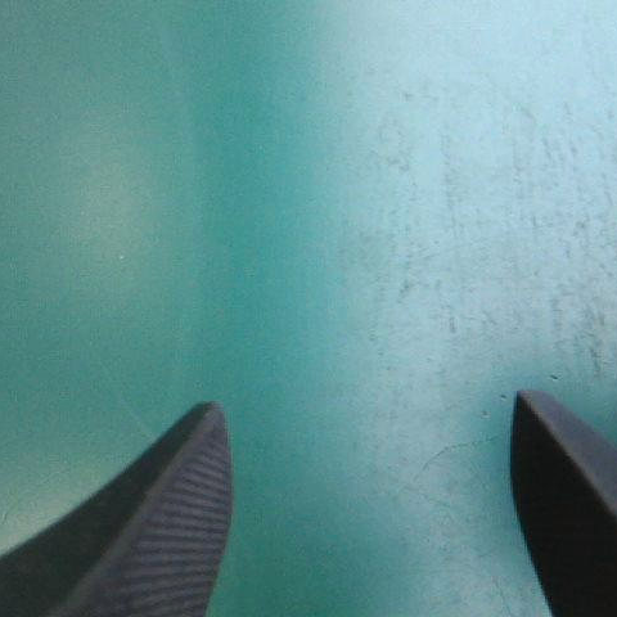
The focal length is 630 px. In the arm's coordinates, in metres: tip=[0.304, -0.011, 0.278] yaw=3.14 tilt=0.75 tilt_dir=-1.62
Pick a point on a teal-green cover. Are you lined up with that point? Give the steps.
Teal-green cover: pixel (575, 193)
Where the gripper would land if lowered vertically: (352, 501)
Gap right in the image ≈ 0.138 m
Gap up in the image ≈ 0.170 m
Image right, in the arm's axes = (cos(yaw), sin(yaw)) = (cos(3.14), sin(3.14)) = (-1.000, 0.002)
Image up, in the arm's axes = (-sin(yaw), cos(yaw)) = (-0.002, -1.000)
Move = gap right · image right + gap up · image up = 0.138 · (-1.000, 0.002) + 0.170 · (-0.002, -1.000) = (-0.138, -0.170) m
New position = tip + move = (0.304, -0.011) + (-0.138, -0.170) = (0.166, -0.181) m
Length of the move = √((-0.138)² + (-0.170)²) = 0.219 m
Lined up (within 0.02 m)? 0.219 ≥ 0.02, so no
